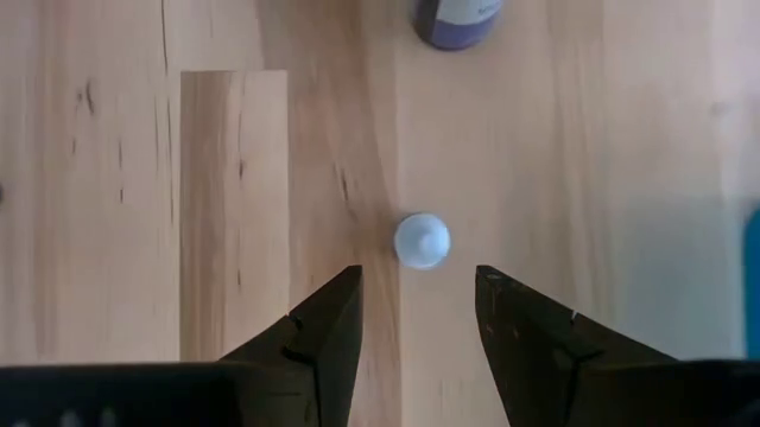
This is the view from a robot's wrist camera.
Toward the white cap at [420, 239], the dark bottle at [453, 21] must move in the image in this vertical direction: down.
In image coordinates, the gripper lies on the following side of the dark bottle at [453, 21]: left.
